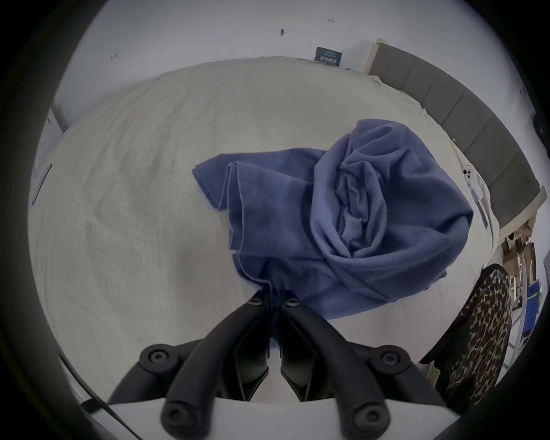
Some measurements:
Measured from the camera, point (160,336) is 9.3 centimeters away.
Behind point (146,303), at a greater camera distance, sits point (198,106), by 11.7 centimeters.
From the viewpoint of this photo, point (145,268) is 10.9 centimeters away.
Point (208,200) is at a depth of 14.2 centimeters.
